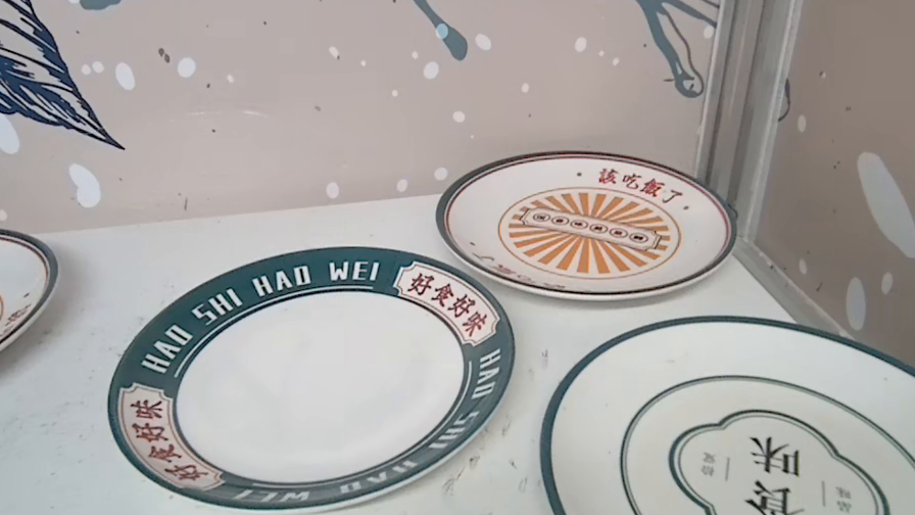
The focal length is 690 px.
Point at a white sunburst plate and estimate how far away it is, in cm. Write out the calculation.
Pixel: (600, 227)
Edges: (436, 216), (735, 235)
Apparent span = sqrt((735 - 436)^2 + (235 - 216)^2) = 300 px
Actual span ≈ 17.8 cm
Distance = focal length * actual span / apparent span = 690 * 17.8 / 300 = 40.9 cm
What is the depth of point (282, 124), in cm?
47.1
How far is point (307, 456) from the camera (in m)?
0.29
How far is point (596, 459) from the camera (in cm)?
27.9
